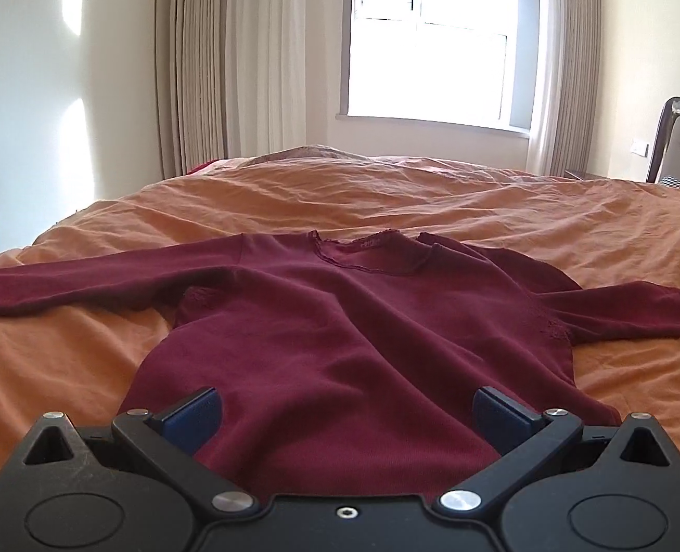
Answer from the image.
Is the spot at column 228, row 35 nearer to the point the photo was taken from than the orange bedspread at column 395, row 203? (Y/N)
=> N
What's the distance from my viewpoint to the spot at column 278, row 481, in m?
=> 0.215 metres
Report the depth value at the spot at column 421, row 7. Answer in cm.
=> 268.0 centimetres
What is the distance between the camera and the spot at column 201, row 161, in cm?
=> 264.2 centimetres
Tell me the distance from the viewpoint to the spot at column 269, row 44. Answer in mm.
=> 2316 millimetres
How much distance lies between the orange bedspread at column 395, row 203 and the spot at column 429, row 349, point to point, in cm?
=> 41.2 centimetres
